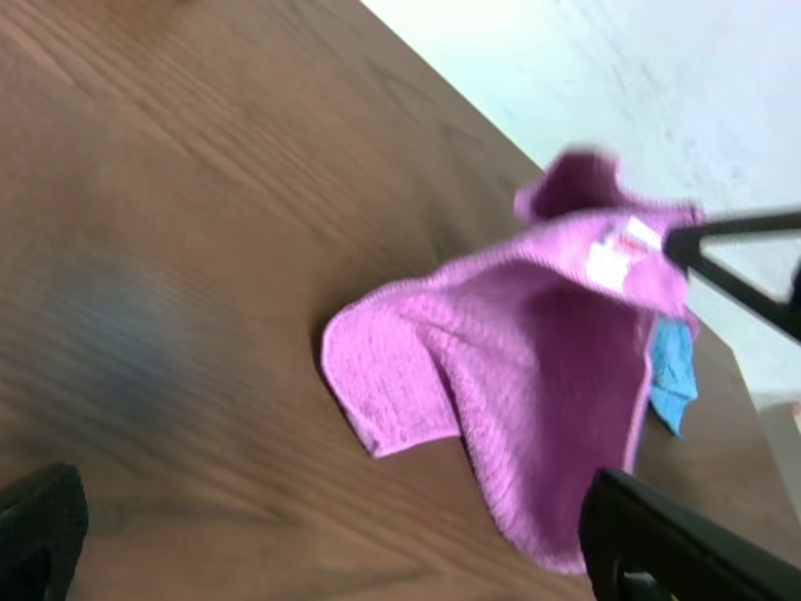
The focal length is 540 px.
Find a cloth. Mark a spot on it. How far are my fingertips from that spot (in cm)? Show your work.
Where the fingertips would meet: pixel (322, 493), depth ≈ 9.5 cm
Cloth: pixel (488, 353), depth ≈ 36.3 cm
Forward = object depth − fingertip depth = 36.3 − 9.5 = 26.8 cm
Right of the fingertips ≈ 10.8 cm
Down from the fingertips ≈ 0.1 cm
Total distance = √(forward² + right² + down²) = √(26.8² + 10.8² + 0.1²) = 28.9 cm
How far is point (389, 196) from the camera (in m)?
0.439
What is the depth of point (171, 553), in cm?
22.1
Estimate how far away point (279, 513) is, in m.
0.259
